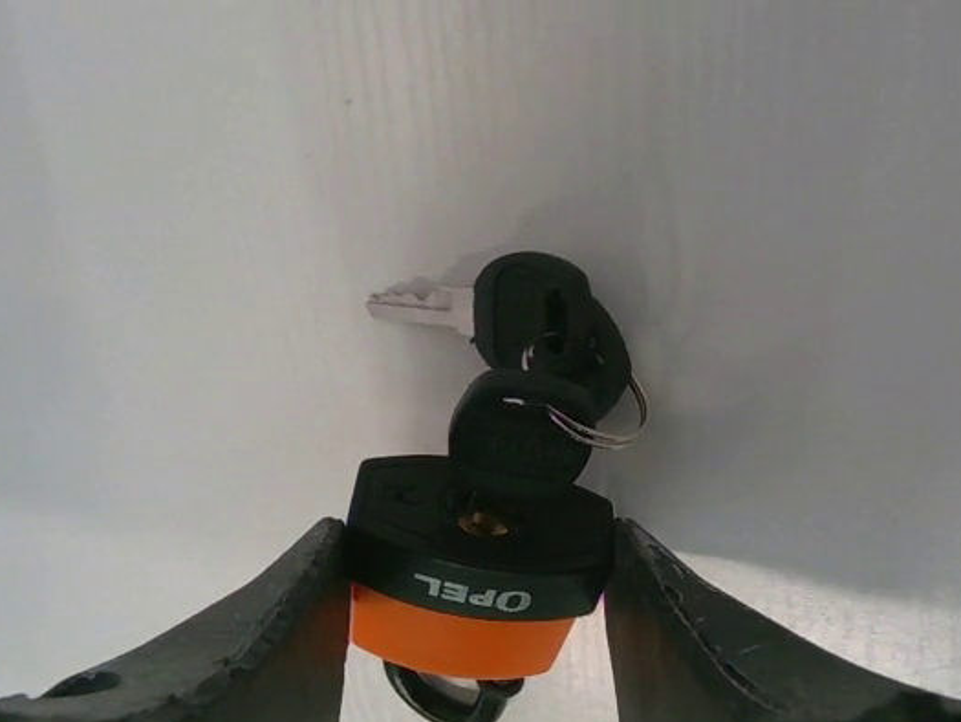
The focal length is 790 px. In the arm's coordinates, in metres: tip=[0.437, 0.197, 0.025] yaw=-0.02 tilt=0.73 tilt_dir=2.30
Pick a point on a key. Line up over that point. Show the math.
Key: pixel (517, 459)
Spot straight below the gripper: (478, 535)
Offset right in the picture ≈ 0.015 m
Offset up in the picture ≈ 0.022 m
Picture right, in the arm's axes = (cos(yaw), sin(yaw)) = (cos(-0.02), sin(-0.02)) = (1.000, -0.020)
Picture up, in the arm's axes = (-sin(yaw), cos(yaw)) = (0.020, 1.000)
Move = offset right * picture right + offset up * picture up = 0.015 * (1.000, -0.020) + 0.022 * (0.020, 1.000) = (0.015, 0.022) m
Goal = tip + move = (0.437, 0.197) + (0.015, 0.022) = (0.452, 0.219) m
Length of the move = sqrt(0.015^2 + 0.022^2) = 0.027 m
Lined up to begin with (within 0.02 m)? 0.027 >= 0.02, so no
